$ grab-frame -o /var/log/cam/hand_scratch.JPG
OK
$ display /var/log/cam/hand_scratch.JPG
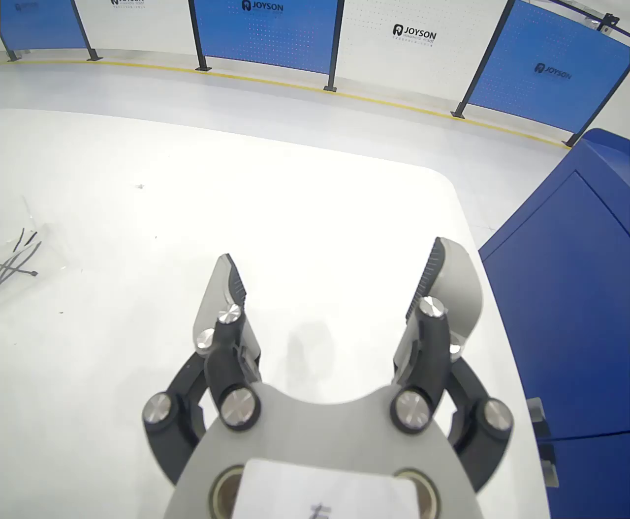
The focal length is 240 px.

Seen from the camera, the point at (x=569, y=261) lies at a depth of 25.6 cm.
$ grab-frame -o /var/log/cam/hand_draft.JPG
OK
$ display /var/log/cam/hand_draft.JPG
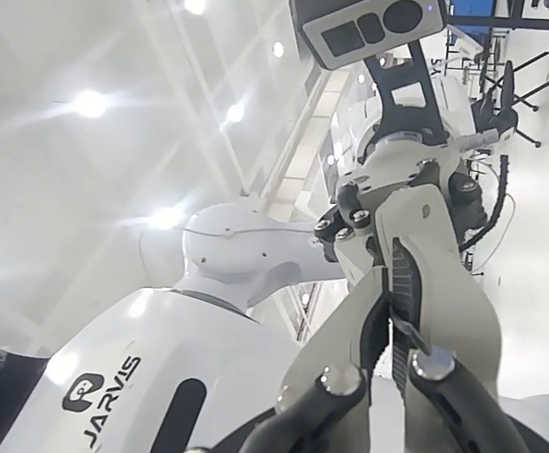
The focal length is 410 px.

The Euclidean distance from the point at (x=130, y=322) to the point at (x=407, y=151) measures 30.4 cm.
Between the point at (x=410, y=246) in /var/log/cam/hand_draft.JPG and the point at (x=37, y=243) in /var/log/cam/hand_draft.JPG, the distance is 425.2 cm.
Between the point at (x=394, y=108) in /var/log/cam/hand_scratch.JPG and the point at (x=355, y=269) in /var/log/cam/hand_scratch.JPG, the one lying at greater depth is the point at (x=394, y=108) in /var/log/cam/hand_scratch.JPG.
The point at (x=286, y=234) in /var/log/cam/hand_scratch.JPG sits 28.9 cm from the camera.
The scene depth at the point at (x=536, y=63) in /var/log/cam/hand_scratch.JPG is 208.8 cm.
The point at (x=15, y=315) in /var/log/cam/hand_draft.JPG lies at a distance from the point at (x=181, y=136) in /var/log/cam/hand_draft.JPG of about 235.5 cm.
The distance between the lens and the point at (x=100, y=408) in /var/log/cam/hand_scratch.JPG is 15.9 cm.
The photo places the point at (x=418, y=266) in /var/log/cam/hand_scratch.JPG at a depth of 28.3 cm.
